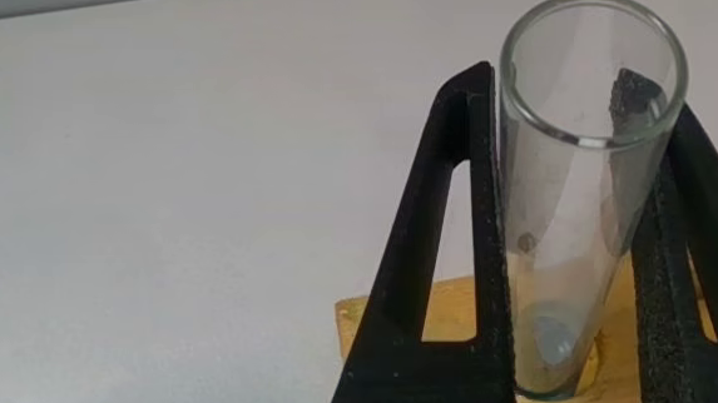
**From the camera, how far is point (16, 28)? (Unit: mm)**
It's 353 millimetres away.

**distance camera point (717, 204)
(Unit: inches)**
3.7 inches.

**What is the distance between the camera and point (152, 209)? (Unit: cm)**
30.1 centimetres from the camera.

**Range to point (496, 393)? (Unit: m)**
Point (496, 393) sits about 0.078 metres away.

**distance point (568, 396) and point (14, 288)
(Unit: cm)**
About 20.5 centimetres apart.

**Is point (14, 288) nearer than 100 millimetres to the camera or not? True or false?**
False.

